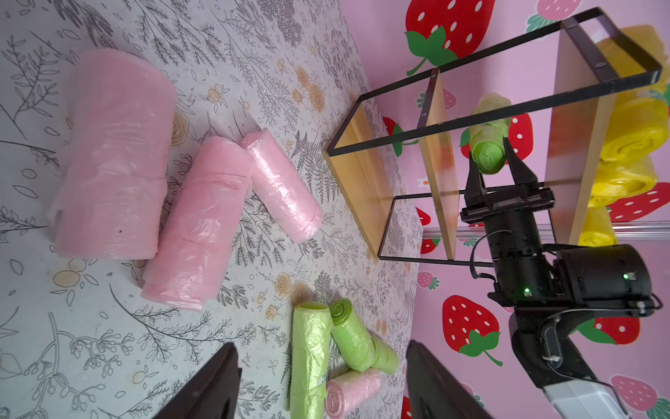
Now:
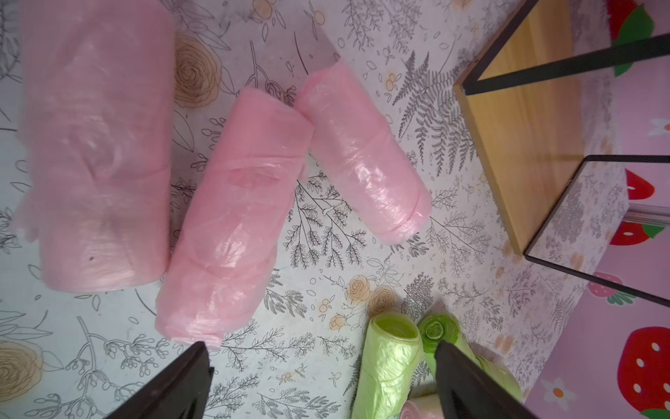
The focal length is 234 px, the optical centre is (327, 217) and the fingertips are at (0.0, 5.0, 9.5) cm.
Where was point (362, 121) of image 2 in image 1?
[281, 162]
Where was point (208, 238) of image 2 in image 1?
[199, 222]
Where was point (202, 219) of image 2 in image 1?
[192, 210]
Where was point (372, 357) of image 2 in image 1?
[300, 332]
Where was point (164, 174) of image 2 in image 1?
[162, 182]
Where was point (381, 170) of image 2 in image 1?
[294, 190]
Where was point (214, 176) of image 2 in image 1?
[196, 185]
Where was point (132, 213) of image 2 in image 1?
[146, 203]
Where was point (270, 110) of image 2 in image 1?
[232, 148]
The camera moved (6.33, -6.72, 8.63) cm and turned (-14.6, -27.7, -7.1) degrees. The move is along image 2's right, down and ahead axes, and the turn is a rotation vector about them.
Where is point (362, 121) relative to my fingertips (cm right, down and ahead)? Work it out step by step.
In image 1: (281, 162)
Lens distortion: small
With the camera's turn undone = (281, 162) rotated by (14.6, 27.7, 7.1) degrees = (411, 91)
Parallax in x = 411 - 362 = 49 px
Pixels from centre = 411 - 327 = 84 px
Depth = (focal length · move right - pixels from centre · move ahead) / parallax = (234 · 6.33 - 84 · 8.63) / 49 = (1481.22 - 724.92) / 49 = 756.3 / 49 = 15.4 cm
Right of the camera ≈ 2.3 cm
Down from the camera ≈ -5.9 cm
From the fingertips = (right, down, depth) - fingertips = (2.3, -5.9, 15.4) - (0.0, 5.0, 9.5) = (2.3, -10.9, 5.9) cm
Between the fingers? no
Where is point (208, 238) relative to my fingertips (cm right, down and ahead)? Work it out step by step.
In image 1: (199, 222)
Lens distortion: small
With the camera's turn undone = (199, 222) rotated by (14.6, 27.7, 7.1) degrees = (325, 156)
Parallax in x = 325 - 208 = 117 px
Pixels from centre = 325 - 327 = -2 px
Depth = (focal length · move right - pixels from centre · move ahead) / parallax = (234 · 6.33 - (-2) · 8.63) / 117 = (1481.22 - (-17.26)) / 117 = 1498.48 / 117 = 12.8 cm
Right of the camera = (x - centre x) · depth / focal length = (208 - 327) · 12.8 / 234 = -6.5 cm
Down from the camera = (y - centre y) · depth / focal length = (238 - 217) · 12.8 / 234 = 1.1 cm
From the fingertips = (right, down, depth) - fingertips = (-6.5, 1.1, 12.8) - (0.0, 5.0, 9.5) = (-6.5, -3.9, 3.3) cm
Between the fingers? no
